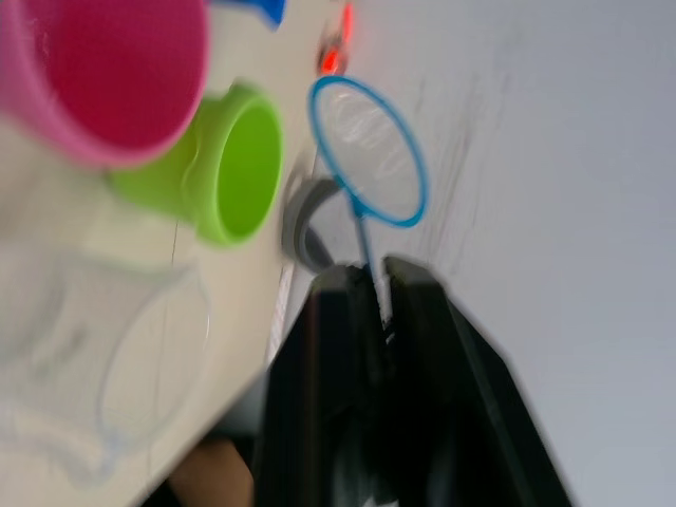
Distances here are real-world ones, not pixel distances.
Going straight from the point at (405, 268) to the point at (437, 289) covers 1 cm.
Of the point at (442, 248) and the point at (62, 114), the one in front from the camera's view is the point at (62, 114).
Looking through the camera, the point at (220, 106) is about 26 cm away.
The z-distance from the camera to the point at (405, 268) is 8 cm.
The camera depth at the point at (437, 289) is 7 cm.
The point at (105, 208) lies at roughly 31 cm from the camera.
The range from the camera to the point at (41, 117) is 15 cm.
Between the point at (442, 248) and the point at (41, 117), the distance is 66 cm.
